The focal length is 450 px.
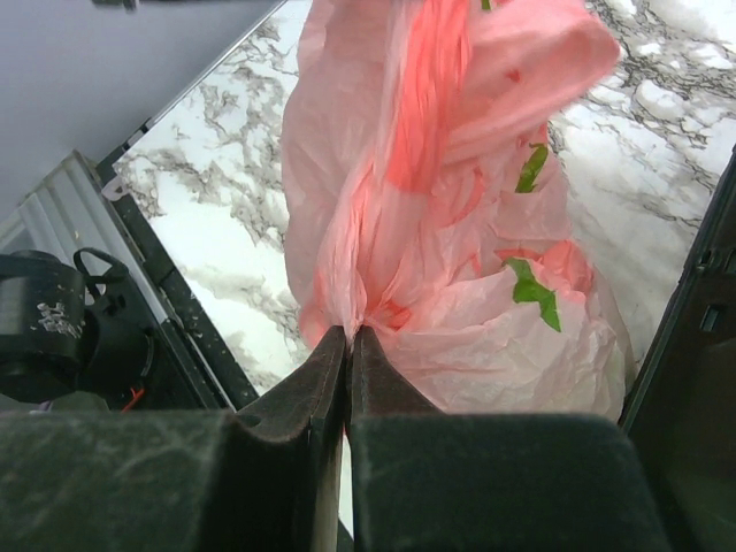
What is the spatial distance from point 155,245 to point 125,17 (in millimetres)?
246

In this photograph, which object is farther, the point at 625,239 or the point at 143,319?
the point at 143,319

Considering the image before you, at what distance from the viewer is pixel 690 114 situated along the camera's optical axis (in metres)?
0.31

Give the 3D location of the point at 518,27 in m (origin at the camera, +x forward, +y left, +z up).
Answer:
(0.135, -0.044, 0.076)

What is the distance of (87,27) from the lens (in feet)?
1.49

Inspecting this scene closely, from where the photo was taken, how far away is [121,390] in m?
0.37

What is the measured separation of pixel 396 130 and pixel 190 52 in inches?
20.18

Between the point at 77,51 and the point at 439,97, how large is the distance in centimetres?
50.2

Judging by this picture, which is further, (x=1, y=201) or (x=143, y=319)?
(x=1, y=201)

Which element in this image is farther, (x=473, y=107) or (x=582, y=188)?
(x=582, y=188)

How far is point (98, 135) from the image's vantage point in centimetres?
53.0

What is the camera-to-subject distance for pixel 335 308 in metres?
0.14

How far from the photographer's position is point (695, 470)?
128 millimetres

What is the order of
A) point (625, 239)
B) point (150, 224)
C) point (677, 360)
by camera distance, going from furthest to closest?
1. point (150, 224)
2. point (625, 239)
3. point (677, 360)

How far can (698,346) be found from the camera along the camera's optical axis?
15.8 cm

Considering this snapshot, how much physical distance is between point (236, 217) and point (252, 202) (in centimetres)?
2.0

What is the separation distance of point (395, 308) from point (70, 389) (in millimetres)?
279

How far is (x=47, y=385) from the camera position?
29.6cm

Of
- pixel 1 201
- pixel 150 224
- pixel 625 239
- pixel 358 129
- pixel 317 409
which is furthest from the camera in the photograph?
pixel 1 201

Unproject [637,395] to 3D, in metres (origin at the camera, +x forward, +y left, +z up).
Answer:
(0.177, -0.106, -0.046)

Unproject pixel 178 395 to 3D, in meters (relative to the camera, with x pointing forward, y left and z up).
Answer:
(0.363, 0.156, -0.094)

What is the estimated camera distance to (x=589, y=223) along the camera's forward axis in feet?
1.02

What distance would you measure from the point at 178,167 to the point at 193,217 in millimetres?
70
